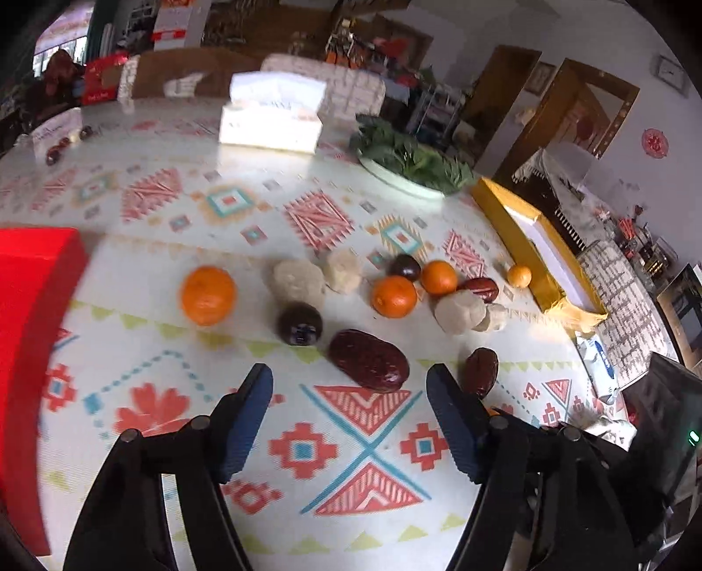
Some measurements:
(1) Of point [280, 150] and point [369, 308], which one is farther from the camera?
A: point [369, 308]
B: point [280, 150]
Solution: B
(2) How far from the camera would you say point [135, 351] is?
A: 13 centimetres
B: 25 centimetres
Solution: A
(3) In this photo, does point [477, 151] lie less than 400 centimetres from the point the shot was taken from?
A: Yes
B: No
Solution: A
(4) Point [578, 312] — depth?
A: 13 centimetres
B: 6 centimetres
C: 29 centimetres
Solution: C
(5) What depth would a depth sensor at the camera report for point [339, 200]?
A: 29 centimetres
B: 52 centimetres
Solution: A
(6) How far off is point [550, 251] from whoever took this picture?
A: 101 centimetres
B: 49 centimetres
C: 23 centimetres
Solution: B
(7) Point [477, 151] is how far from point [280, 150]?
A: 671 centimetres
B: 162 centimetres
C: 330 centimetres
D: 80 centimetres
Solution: C
